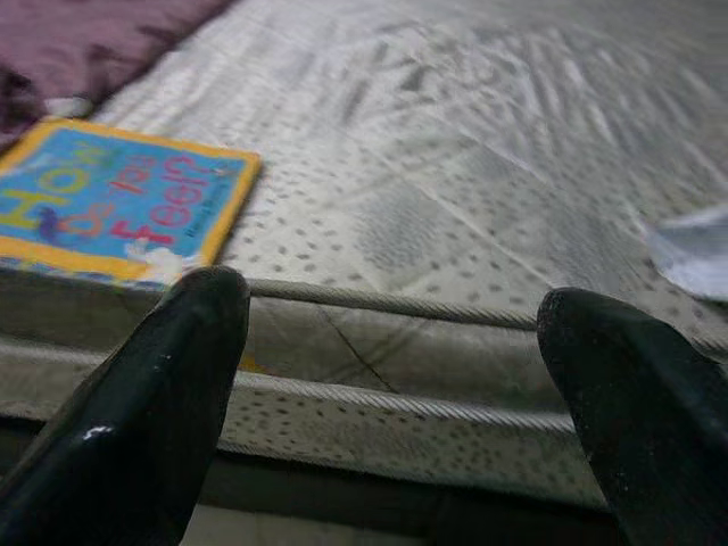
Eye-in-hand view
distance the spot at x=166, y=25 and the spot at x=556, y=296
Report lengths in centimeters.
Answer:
63.5
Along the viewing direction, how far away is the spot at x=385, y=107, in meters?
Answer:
0.481
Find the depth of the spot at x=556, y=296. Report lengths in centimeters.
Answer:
9.5
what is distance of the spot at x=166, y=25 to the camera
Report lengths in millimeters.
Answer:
569
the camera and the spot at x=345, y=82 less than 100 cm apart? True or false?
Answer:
True.
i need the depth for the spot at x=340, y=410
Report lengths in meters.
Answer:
0.339
